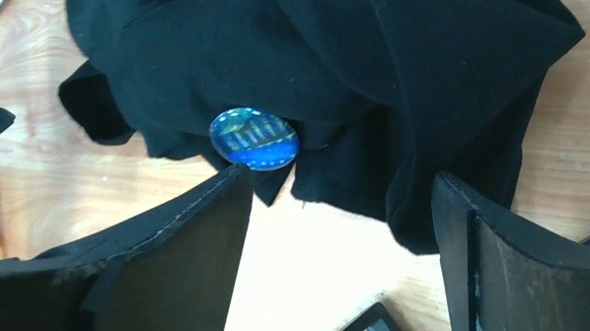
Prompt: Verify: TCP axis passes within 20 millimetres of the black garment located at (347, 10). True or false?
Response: False.

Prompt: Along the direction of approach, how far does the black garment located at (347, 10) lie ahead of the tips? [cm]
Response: The black garment located at (347, 10) is 5.2 centimetres ahead.

